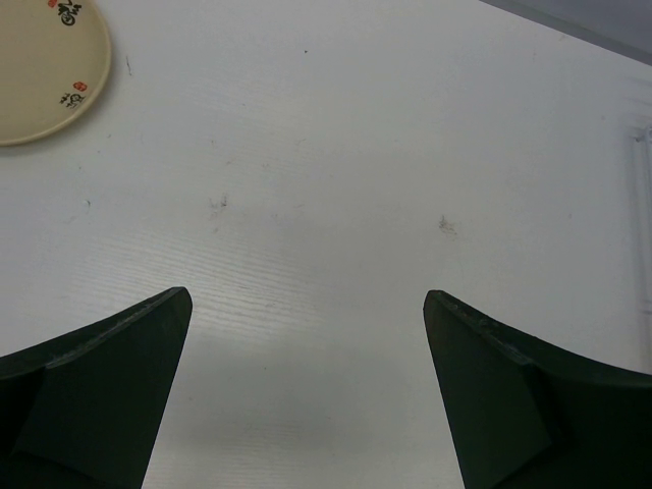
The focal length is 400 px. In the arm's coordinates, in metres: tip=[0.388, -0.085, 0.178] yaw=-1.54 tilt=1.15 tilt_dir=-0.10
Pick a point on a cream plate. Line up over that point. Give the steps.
Cream plate: pixel (55, 43)
Where the gripper would land: (257, 323)
Gap right in the picture ≈ -0.162 m
Gap up in the picture ≈ 0.203 m
Picture right, in the arm's axes = (cos(yaw), sin(yaw)) = (cos(-1.54), sin(-1.54)) = (0.031, -1.000)
Picture up, in the arm's axes = (-sin(yaw), cos(yaw)) = (1.000, 0.031)
Move = gap right · picture right + gap up · picture up = -0.162 · (0.031, -1.000) + 0.203 · (1.000, 0.031) = (0.198, 0.168) m
Target = tip + move = (0.388, -0.085) + (0.198, 0.168) = (0.586, 0.083) m
Length of the move = √(0.198² + 0.168²) = 0.260 m
Lined up to begin with (within 0.02 m)? 0.260 ≥ 0.02, so no
